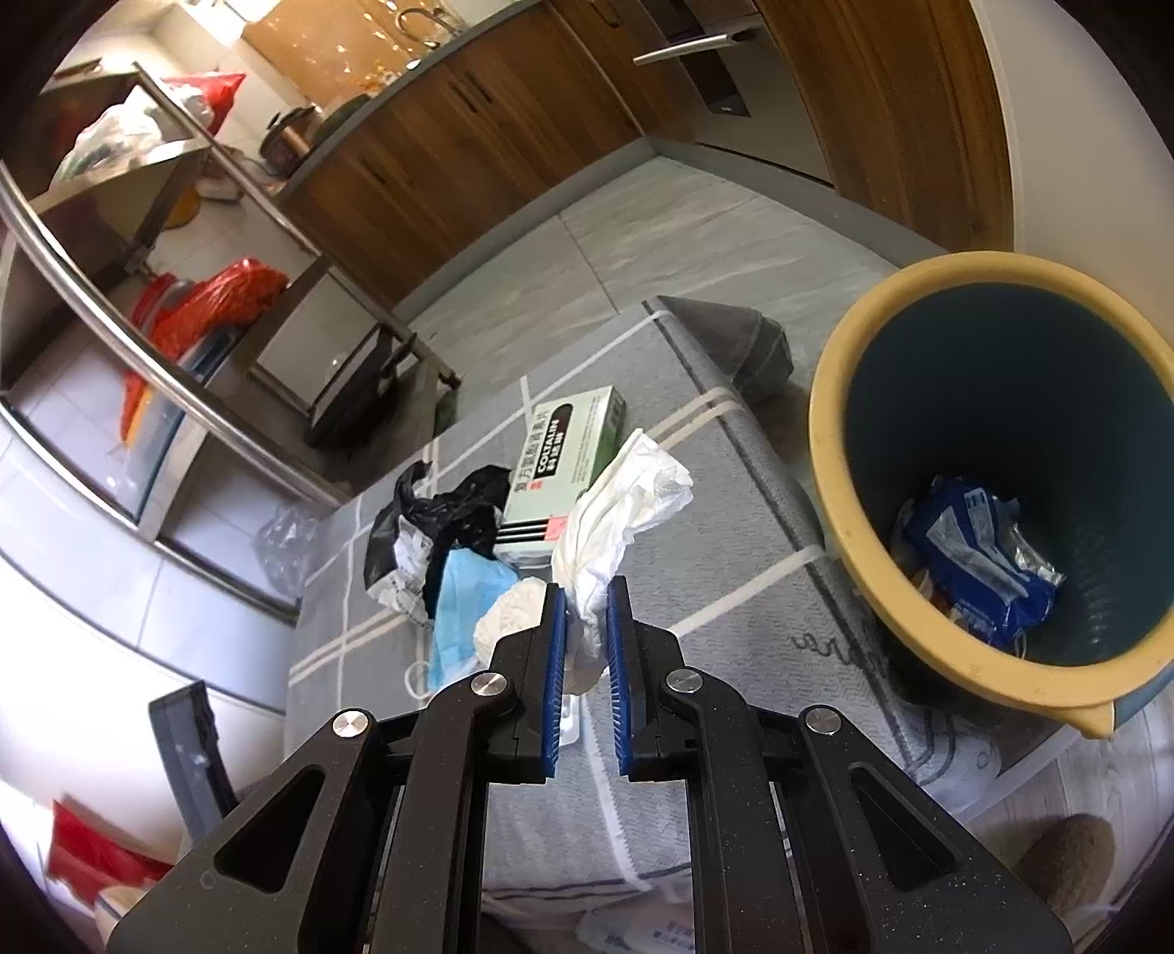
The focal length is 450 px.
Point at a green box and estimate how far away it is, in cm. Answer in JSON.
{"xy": [566, 448], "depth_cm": 30.2}
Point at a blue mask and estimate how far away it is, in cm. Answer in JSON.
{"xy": [463, 610], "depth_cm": 24.6}
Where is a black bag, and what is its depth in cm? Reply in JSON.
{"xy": [441, 522], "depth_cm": 27.2}
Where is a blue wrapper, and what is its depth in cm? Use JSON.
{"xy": [973, 551], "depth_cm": 25.4}
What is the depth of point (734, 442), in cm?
25.0
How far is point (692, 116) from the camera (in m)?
0.813
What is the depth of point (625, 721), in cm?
7.2
